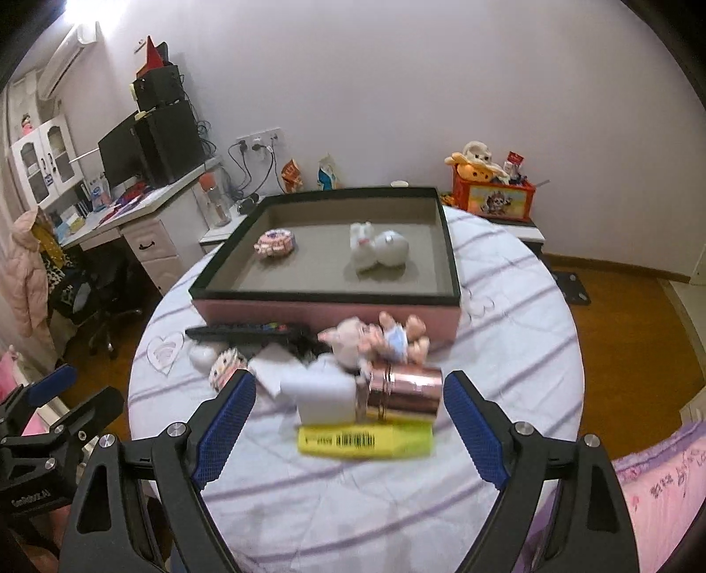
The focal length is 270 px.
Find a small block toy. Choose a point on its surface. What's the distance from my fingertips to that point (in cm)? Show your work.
Where the fingertips would meet: at (349, 377), depth ≈ 12.9 cm
Small block toy: at (275, 243), depth ≈ 36.0 cm
Ahead = object depth − fingertip depth = 36.0 − 12.9 = 23.1 cm
Right of the fingertips ≈ -10.0 cm
Down from the fingertips ≈ -11.8 cm
Distance = √(ahead² + right² + down²) = √(23.1² + (-10.0)² + (-11.8)²) = 27.8 cm
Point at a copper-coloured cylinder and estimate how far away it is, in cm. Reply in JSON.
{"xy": [406, 392], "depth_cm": 18.0}
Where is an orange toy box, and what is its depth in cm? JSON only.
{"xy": [493, 198], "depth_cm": 90.5}
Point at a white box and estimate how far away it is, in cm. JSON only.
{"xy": [324, 396], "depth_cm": 18.6}
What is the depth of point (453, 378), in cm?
10.3
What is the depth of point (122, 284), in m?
1.298
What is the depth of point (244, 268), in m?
0.372
